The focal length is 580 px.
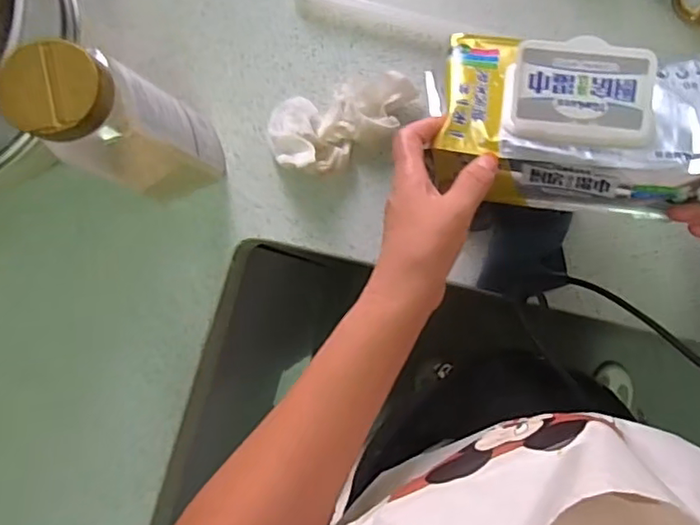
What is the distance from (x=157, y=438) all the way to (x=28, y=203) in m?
0.26

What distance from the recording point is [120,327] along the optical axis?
61.7 cm

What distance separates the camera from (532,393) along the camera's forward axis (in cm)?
43.3

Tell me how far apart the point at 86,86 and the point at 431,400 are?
324mm

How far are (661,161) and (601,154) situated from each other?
1.66 inches

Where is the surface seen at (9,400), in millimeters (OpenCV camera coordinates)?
(-303, 124, 638)

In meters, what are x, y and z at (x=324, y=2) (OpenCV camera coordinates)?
(-0.021, -0.266, 0.591)

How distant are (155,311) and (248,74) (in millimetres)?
247

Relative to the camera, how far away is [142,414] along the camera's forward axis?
23.84 inches

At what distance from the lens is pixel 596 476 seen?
9.01 inches

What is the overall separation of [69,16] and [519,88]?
14.28 inches

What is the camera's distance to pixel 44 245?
629 millimetres

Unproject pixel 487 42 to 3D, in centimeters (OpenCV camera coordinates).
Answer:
(11.1, -17.6, 43.9)

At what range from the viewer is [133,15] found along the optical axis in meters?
0.64

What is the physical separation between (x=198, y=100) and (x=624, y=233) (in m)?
0.45

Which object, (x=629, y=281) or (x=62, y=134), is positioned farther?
(x=629, y=281)

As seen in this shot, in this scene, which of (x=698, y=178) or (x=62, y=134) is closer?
(x=698, y=178)

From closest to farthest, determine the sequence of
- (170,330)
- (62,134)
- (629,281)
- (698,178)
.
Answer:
(698,178)
(62,134)
(629,281)
(170,330)

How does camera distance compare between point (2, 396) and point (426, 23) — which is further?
point (2, 396)

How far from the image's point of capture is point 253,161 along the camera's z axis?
0.60 meters

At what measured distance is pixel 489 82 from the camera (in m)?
0.42

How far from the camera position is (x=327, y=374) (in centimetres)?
34.9

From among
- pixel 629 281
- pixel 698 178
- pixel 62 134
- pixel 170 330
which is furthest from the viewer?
pixel 170 330
